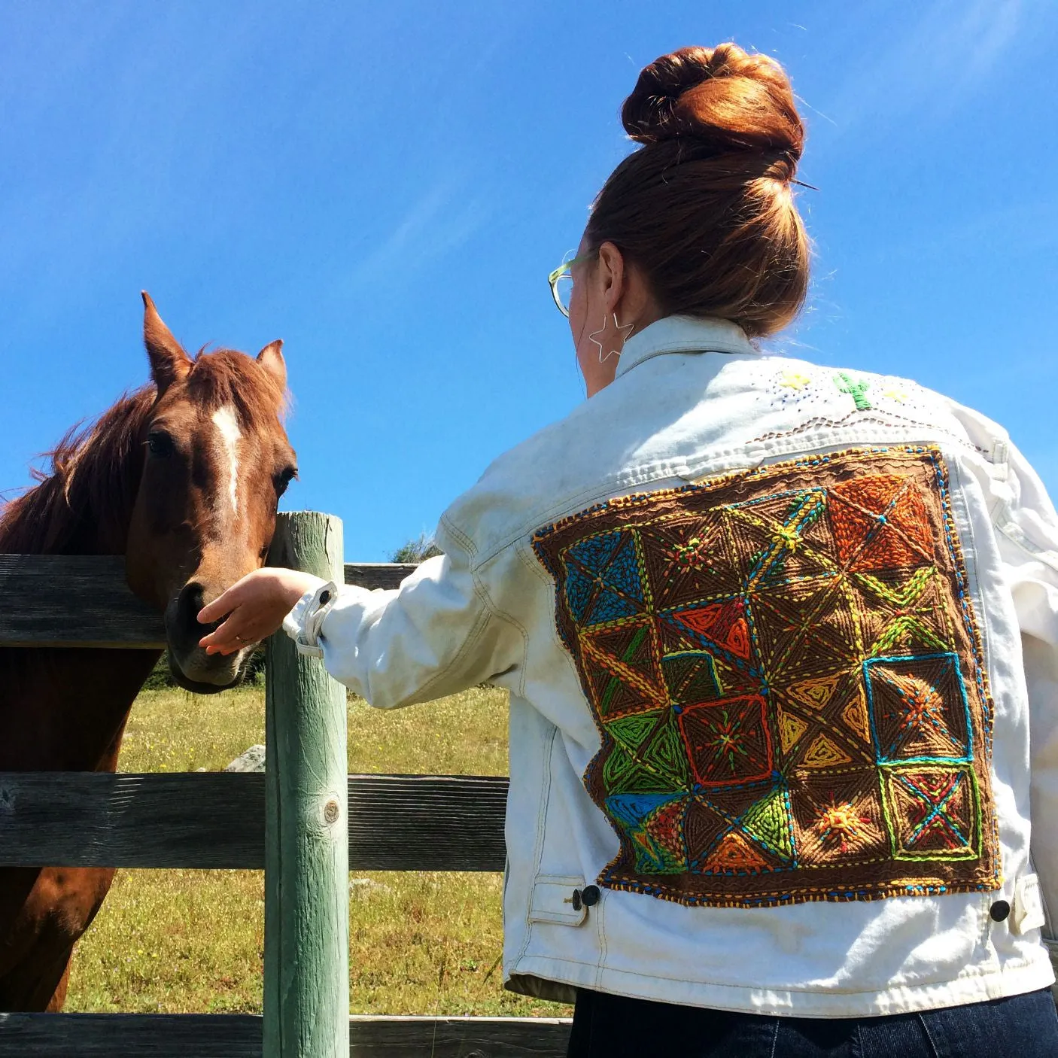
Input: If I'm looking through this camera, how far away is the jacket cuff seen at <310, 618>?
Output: Depth: 1.3 metres.
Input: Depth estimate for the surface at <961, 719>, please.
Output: Estimated at 1.2 metres.
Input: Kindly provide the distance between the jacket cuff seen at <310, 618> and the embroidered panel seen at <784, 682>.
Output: ~0.5 metres
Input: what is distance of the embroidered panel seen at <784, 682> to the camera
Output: About 1.2 metres from the camera.
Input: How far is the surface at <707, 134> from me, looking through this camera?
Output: Its depth is about 1.3 metres.
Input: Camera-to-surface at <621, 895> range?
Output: Roughly 1.2 metres from the viewpoint.
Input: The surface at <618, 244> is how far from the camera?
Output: Somewhere near 1.3 metres.
